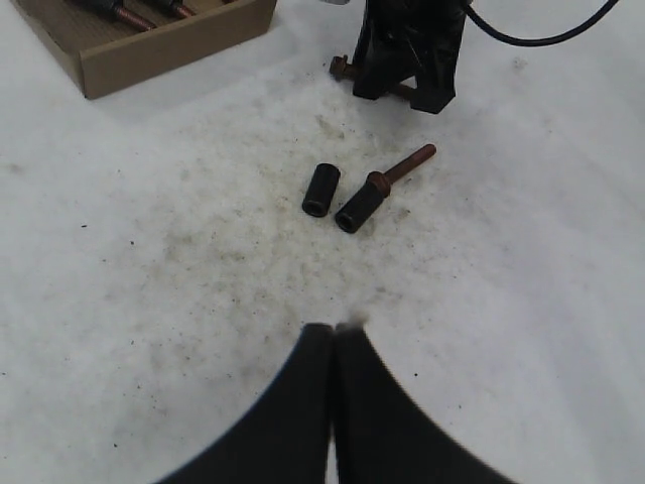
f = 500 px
| estimated 3D distance, the loose sleeve at pixel (x=320, y=191) to the bolt at pixel (x=363, y=207) | 30 mm. |
| the loose sleeve estimated length | 37 mm. |
| depth to the loose sleeve | 324 mm. |
| the loose sleeve_width | 18 mm. |
